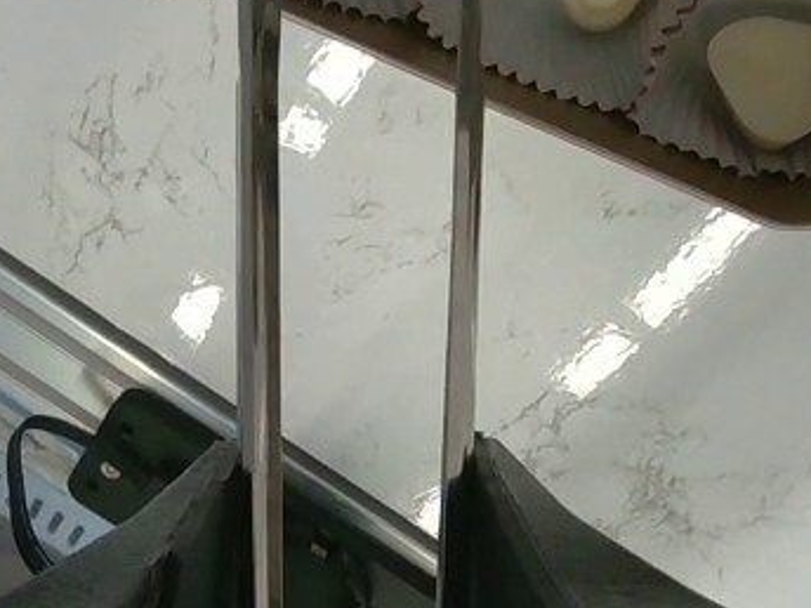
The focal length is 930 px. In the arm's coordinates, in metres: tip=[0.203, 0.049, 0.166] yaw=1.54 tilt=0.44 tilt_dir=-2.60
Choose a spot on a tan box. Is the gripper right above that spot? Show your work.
Tan box: pixel (781, 201)
Going straight down, the gripper lands at: (486, 162)
Offset right in the image ≈ 0.077 m
Offset up in the image ≈ 0.011 m, ignoring height (the point only appears below the landing spot because of the viewpoint)
Image right, in the arm's axes = (cos(yaw), sin(yaw)) = (cos(1.54), sin(1.54)) = (0.031, 1.000)
Image up, in the arm's axes = (-sin(yaw), cos(yaw)) = (-1.000, 0.031)
Move = offset right × image right + offset up × image up = 0.077 × (0.031, 1.000) + 0.011 × (-1.000, 0.031) = (-0.009, 0.077) m
Target = tip + move = (0.203, 0.049) + (-0.009, 0.077) = (0.194, 0.126) m
Distance to move = √((-0.009)² + 0.077²) = 0.078 m
Lined up (within 0.02 m)? 0.078 ≥ 0.02, so no
